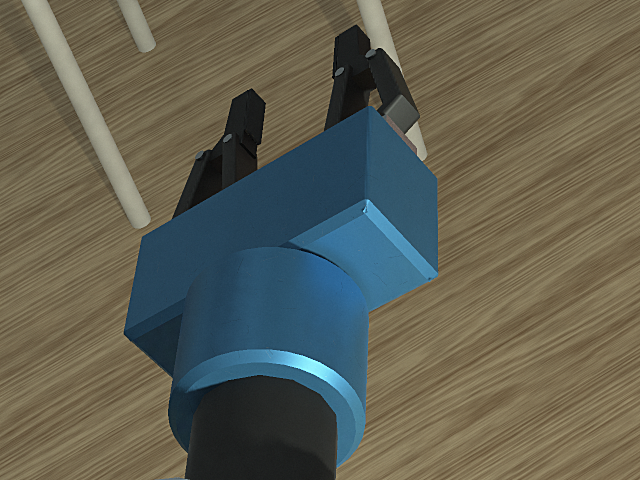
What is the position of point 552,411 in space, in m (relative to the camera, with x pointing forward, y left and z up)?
(1.873, -0.256, -0.189)

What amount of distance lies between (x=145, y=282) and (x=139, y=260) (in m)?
0.017

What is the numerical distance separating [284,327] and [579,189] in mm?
1588

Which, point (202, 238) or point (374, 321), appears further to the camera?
point (374, 321)

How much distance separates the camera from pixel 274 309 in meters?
0.555

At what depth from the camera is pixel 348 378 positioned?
55.1 cm

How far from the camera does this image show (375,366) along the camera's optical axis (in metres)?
1.988

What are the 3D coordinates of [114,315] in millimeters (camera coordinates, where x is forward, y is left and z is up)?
(2164, 262, -96)

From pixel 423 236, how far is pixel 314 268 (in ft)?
0.146

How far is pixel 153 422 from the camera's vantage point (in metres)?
2.020

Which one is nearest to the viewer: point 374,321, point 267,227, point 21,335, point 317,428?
point 317,428

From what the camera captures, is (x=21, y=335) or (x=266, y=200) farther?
(x=21, y=335)

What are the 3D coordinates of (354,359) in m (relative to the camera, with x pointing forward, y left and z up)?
(0.561, -0.011, -0.039)

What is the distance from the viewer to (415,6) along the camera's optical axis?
2.442 metres

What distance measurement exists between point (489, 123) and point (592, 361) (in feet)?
1.441

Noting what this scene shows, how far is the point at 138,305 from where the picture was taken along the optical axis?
0.622 metres

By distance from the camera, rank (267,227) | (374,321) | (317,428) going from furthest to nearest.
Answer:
(374,321) → (267,227) → (317,428)

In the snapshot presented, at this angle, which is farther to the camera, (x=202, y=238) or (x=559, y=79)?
(x=559, y=79)

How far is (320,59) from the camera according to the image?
2.415 meters

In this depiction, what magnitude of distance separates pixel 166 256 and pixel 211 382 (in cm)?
9.7

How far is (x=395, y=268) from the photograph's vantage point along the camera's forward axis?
58.6cm

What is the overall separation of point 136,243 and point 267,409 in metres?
1.730

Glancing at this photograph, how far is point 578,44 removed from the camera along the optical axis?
2.289 meters
